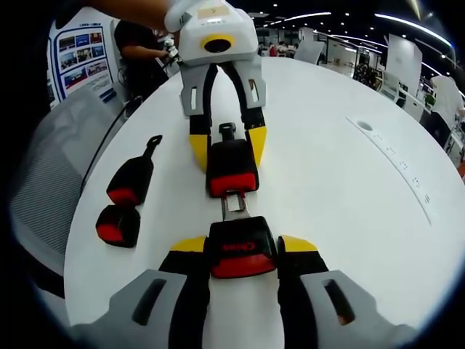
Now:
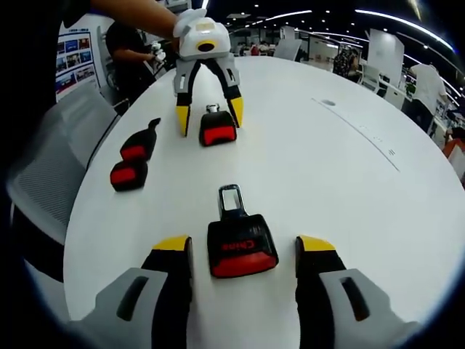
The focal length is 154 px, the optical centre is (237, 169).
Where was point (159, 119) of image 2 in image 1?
[160, 137]
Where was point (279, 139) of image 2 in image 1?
[313, 191]
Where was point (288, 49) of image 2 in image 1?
[308, 51]
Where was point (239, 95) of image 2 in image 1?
[262, 124]
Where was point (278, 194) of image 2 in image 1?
hidden
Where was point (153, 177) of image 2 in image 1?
[146, 234]
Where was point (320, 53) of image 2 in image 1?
[339, 56]
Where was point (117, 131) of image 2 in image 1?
[115, 146]
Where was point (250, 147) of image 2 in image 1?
[275, 204]
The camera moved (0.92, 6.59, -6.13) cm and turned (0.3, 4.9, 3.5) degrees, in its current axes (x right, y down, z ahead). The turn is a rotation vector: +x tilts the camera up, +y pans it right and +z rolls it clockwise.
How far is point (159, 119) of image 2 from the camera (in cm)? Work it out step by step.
In image 1: (160, 137)
Lens distortion: too large to triangulate
Estimated depth ≈ 30.2 cm
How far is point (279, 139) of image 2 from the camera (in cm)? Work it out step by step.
In image 1: (313, 191)
Lens distortion: too large to triangulate
Estimated depth ≈ 22.3 cm
